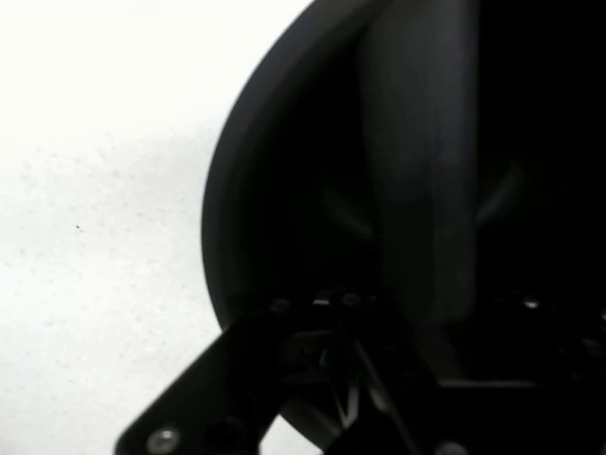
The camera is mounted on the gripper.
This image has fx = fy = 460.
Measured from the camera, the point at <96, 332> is 12.4 inches away.
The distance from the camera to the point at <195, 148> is 10.2 inches.
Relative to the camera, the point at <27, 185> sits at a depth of 10.6 inches.
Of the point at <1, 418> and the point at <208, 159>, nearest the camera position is the point at <208, 159>.
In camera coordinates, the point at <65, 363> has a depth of 12.9 inches.
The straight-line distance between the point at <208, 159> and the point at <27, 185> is 4.0 inches.
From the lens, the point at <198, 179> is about 10.5 inches away.
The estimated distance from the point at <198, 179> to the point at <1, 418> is 9.6 inches.
